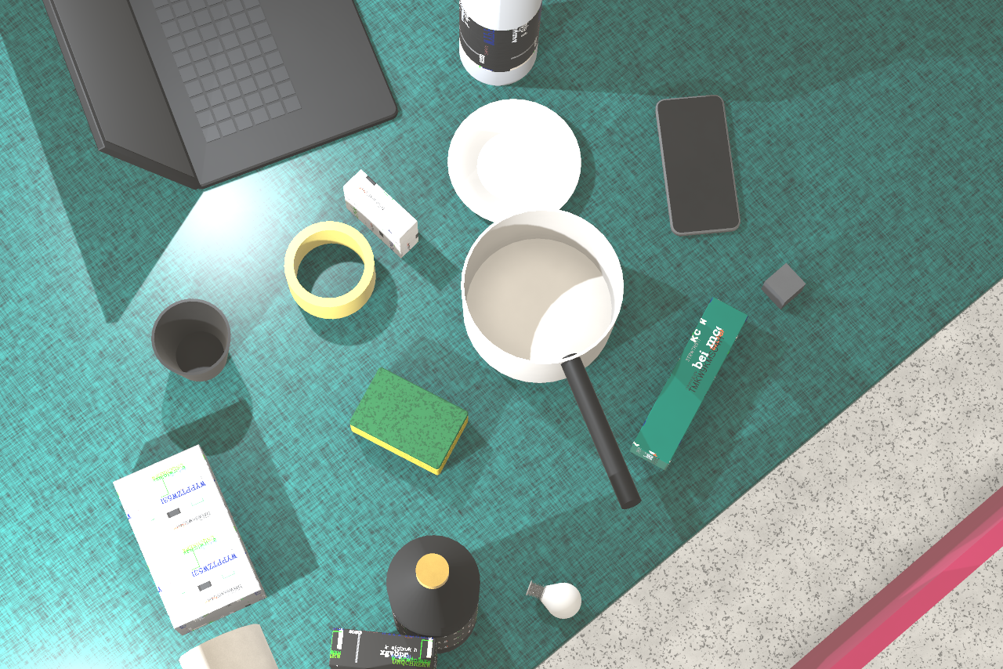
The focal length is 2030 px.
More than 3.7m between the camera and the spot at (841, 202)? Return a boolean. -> false
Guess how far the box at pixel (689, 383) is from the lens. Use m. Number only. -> 2.15
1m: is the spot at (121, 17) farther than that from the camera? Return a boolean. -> true
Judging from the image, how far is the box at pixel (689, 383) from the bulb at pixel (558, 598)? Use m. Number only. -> 0.27
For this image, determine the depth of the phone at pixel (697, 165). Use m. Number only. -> 2.24
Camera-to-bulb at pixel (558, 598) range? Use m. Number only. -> 2.09
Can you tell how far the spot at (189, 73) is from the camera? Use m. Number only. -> 2.25
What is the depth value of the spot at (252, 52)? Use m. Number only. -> 2.26
